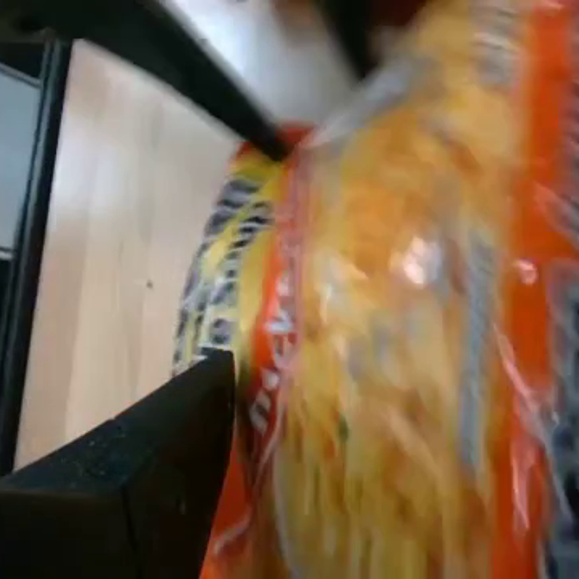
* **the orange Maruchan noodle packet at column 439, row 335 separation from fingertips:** 4 cm
